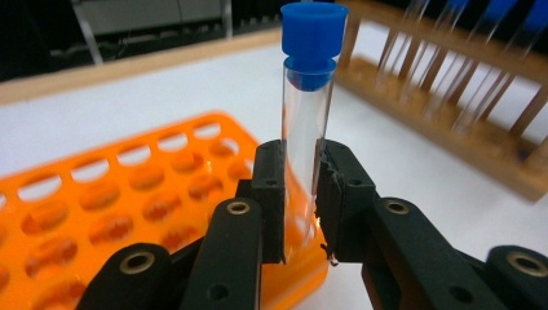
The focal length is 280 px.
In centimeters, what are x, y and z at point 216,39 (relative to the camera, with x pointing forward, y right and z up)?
(201.7, -41.6, 83.8)

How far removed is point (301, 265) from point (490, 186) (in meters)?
0.201

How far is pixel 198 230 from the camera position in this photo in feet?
0.412

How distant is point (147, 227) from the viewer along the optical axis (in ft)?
0.407

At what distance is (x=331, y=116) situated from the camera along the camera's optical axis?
0.932 feet

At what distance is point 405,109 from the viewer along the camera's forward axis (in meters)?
0.275

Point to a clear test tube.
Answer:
(304, 129)

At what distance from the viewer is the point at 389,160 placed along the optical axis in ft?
0.785

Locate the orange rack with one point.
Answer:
[97, 194]

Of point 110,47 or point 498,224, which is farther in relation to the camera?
point 110,47

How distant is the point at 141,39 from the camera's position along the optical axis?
1.929 m

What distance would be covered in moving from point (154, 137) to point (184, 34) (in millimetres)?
2173

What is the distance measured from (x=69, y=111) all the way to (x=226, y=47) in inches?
10.13

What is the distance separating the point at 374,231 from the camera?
0.226 feet

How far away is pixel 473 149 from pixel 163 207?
24.5 cm

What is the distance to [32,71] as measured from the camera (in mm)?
1342

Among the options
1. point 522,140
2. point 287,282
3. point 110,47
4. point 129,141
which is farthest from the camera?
point 110,47

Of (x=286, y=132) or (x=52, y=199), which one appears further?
(x=52, y=199)

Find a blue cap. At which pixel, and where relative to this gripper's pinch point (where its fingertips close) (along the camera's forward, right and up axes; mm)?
(312, 41), offset (-57, -2, 30)

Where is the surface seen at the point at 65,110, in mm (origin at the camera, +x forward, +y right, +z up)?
(266, -200, 43)
